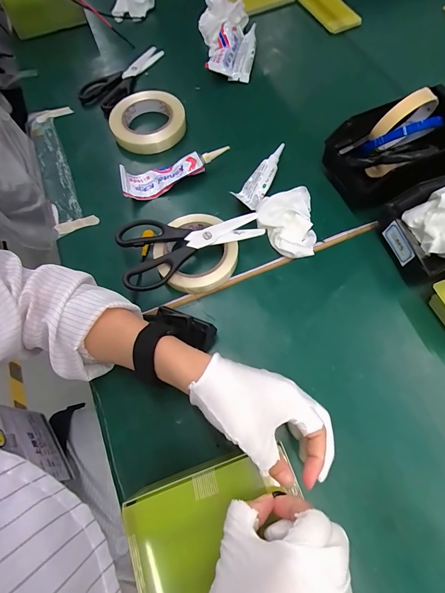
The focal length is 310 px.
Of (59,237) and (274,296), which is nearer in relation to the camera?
(274,296)

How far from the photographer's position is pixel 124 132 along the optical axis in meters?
0.515

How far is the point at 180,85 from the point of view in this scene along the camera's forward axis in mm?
573

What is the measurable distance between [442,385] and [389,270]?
0.486 ft

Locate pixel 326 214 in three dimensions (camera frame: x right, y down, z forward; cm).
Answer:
(15.2, -11.9, 45.2)

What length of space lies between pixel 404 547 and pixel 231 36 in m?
0.812

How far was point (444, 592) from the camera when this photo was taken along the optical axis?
288 millimetres

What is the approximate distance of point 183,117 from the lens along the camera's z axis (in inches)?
19.55

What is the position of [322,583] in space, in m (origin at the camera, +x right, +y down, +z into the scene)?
(0.057, 0.163, 0.175)

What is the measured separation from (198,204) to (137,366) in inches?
11.17

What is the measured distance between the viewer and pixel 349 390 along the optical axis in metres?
0.350

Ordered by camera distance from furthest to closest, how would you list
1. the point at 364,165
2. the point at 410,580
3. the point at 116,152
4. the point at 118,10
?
1. the point at 118,10
2. the point at 116,152
3. the point at 364,165
4. the point at 410,580

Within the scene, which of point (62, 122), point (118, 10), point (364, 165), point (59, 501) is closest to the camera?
point (59, 501)

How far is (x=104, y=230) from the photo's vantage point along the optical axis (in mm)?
462

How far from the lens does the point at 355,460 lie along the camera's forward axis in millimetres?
326

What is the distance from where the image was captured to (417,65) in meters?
0.820

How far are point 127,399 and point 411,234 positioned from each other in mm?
415

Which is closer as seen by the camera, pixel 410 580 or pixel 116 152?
pixel 410 580

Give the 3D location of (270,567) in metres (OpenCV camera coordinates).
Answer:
(0.028, 0.160, 0.182)

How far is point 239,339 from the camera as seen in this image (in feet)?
1.247

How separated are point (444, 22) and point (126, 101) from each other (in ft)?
2.656

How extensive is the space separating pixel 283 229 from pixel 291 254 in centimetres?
3.4

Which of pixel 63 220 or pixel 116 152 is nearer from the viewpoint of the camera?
pixel 63 220
